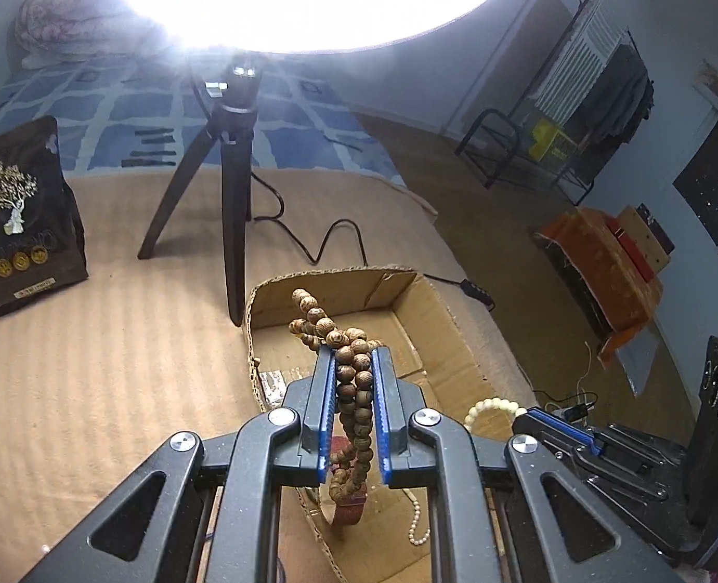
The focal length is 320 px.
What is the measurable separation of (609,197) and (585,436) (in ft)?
9.690

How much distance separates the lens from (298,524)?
0.610ft

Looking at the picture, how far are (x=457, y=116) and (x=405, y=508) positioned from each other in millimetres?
2144

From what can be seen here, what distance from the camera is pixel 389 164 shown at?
58.1cm

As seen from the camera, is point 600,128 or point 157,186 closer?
point 157,186

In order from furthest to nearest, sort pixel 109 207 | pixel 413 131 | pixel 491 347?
pixel 413 131 → pixel 491 347 → pixel 109 207

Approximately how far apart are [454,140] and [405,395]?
2230mm

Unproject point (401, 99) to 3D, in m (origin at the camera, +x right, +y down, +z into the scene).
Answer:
(0.249, -1.096, 1.591)

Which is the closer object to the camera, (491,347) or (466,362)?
(466,362)

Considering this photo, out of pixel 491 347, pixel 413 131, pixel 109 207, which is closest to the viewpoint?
pixel 109 207

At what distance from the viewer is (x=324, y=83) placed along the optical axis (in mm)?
787

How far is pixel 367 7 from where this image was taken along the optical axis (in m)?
0.128

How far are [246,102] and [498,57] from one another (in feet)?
6.743

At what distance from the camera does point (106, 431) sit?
0.536 ft

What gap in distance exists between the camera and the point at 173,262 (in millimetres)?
272

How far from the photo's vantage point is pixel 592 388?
0.984 meters

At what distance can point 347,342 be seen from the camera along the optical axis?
0.118 metres

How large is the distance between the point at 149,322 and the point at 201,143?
15.3 centimetres

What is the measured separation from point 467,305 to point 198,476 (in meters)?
0.395

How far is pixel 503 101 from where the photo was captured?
1754 mm

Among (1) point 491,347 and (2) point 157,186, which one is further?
(1) point 491,347

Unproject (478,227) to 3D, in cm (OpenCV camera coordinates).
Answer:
(51.6, -27.0, 130.0)

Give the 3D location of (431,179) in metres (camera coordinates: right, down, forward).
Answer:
(0.340, -0.519, 1.404)
